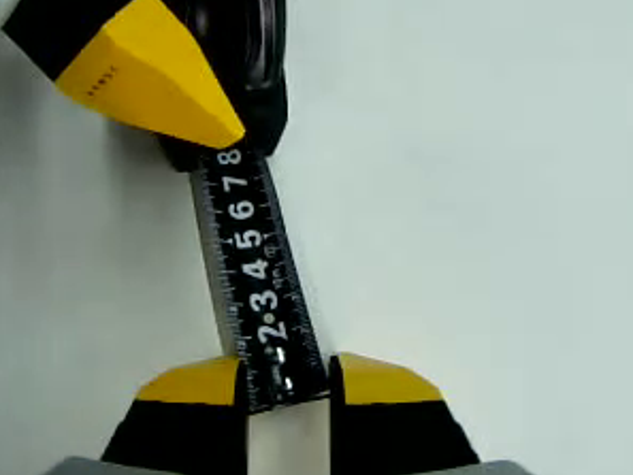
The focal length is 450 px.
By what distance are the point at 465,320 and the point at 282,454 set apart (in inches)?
2.88

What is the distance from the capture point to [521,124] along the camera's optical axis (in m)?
0.178

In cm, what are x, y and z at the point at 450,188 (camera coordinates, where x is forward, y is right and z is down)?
(16.3, 5.0, -1.7)

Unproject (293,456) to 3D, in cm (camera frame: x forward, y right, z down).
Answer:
(12.6, -0.6, 6.8)

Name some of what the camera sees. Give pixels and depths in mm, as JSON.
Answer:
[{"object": "case", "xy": [233, 3], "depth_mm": 100}]

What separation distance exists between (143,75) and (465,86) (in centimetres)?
14.1

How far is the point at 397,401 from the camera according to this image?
8.9cm

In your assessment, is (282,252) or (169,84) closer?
(169,84)

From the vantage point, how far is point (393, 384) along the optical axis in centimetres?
9.6

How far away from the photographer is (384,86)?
0.175m

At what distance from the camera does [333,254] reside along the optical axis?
149 mm

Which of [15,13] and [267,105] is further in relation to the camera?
[267,105]

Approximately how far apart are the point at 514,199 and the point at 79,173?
16.4cm

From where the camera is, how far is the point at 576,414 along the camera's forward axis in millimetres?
139

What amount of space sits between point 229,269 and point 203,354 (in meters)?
0.029

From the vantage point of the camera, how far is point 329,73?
6.82 inches

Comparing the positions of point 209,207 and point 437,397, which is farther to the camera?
point 209,207

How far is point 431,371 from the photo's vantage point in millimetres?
140
